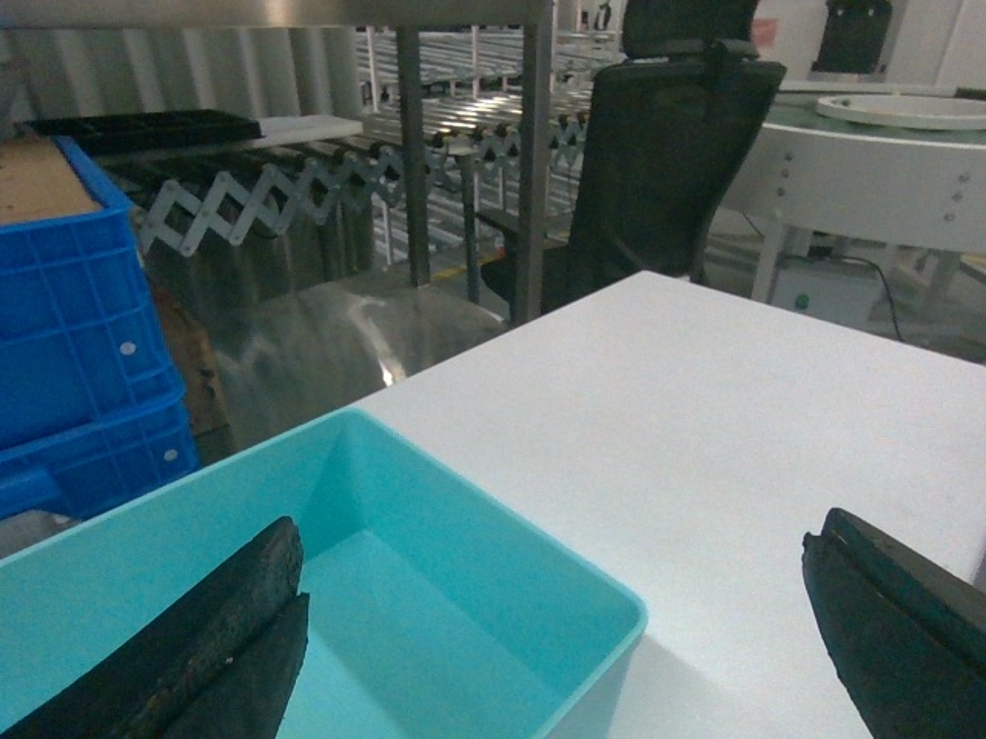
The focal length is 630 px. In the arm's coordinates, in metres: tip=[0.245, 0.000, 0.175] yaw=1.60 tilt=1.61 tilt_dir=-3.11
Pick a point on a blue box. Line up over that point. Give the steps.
Blue box: at (447, 510)
Where the gripper would land: below the picture
Offset right in the picture ≈ -0.043 m
Offset up in the picture ≈ 0.206 m
Picture right, in the arm's axes = (cos(yaw), sin(yaw)) = (cos(1.60), sin(1.60)) = (-0.029, 1.000)
Picture up, in the arm's axes = (-sin(yaw), cos(yaw)) = (-1.000, -0.029)
Move = offset right × picture right + offset up × picture up = -0.043 × (-0.029, 1.000) + 0.206 × (-1.000, -0.029) = (-0.205, -0.049) m
Target = tip + move = (0.245, 0.000) + (-0.205, -0.049) = (0.040, -0.049) m
Distance to move = √((-0.205)² + (-0.049)²) = 0.211 m
Already lined up (within 0.02 m)? 0.211 ≥ 0.02, so no
